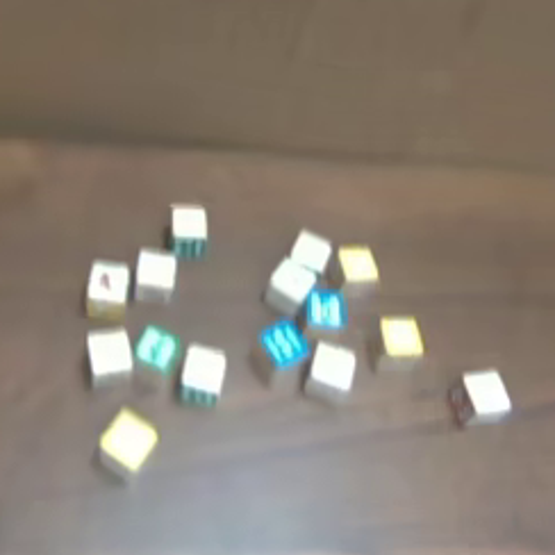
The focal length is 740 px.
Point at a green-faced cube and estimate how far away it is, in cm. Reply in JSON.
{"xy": [201, 383], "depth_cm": 55.4}
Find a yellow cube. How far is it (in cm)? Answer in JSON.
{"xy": [130, 437], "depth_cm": 51.8}
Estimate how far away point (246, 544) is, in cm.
51.1
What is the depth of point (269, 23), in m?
0.639
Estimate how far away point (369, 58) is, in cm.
67.2
